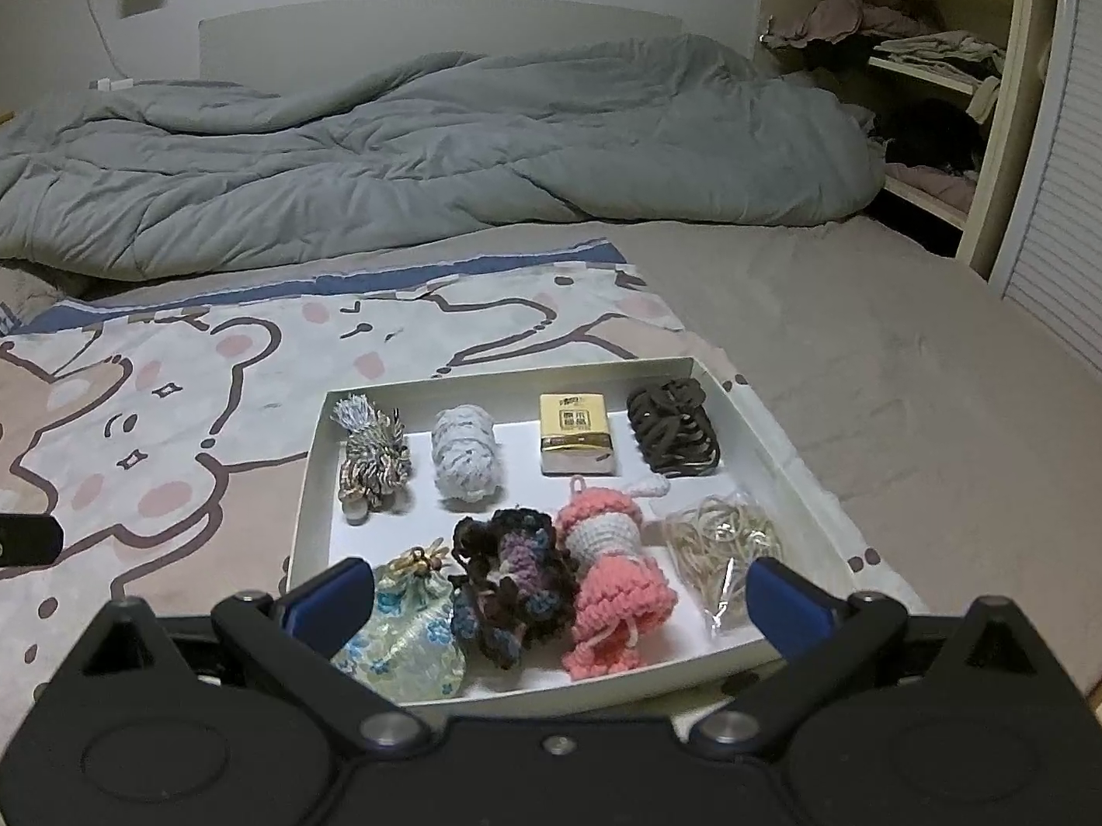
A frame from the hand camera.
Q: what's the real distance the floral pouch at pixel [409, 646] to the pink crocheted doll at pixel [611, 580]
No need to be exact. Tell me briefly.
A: I get 11 centimetres.
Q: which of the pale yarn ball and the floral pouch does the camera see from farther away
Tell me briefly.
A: Farther: the pale yarn ball
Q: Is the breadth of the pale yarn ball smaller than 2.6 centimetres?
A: Nope
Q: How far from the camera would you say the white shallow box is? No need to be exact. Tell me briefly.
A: It's about 38 centimetres away.
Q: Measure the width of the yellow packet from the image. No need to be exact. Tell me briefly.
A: 5 centimetres
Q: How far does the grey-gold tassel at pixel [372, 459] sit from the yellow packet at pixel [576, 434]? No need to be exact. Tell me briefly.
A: 15 centimetres or so.
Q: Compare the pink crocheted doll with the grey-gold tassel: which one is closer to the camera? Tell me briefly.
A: Pretty sure it's the pink crocheted doll.
